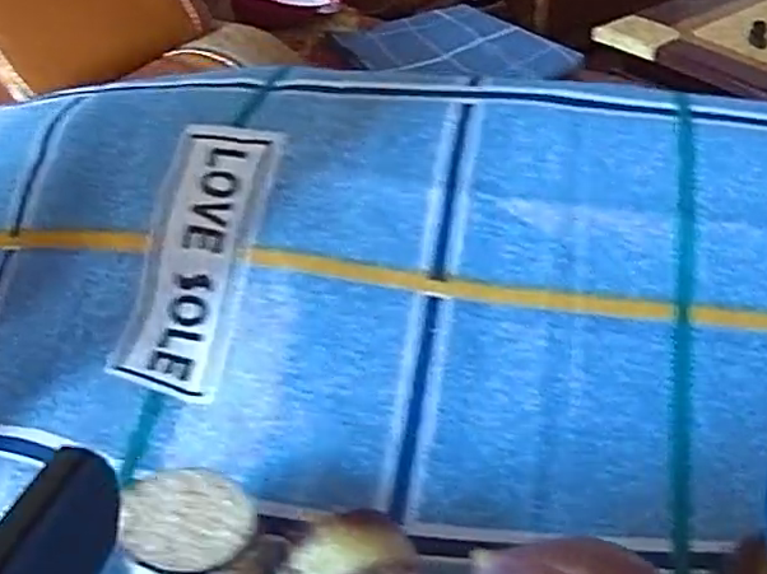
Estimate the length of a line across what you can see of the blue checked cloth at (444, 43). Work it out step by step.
Real size: about 39.2 cm
Edges: (335, 43), (554, 43)
Size in the image = 554 - 335 = 219 px
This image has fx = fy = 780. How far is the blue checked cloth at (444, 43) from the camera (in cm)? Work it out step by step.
Depth = focal length * real size / size in the image = 780 * 39.2 / 219 = 139.6 cm
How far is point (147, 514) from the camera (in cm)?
17.1
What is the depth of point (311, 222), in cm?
26.1
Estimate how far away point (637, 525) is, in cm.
20.6
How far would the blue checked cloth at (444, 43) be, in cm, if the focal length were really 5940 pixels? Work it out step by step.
Depth = focal length * real size / size in the image = 5940 * 39.2 / 219 = 1063.2 cm
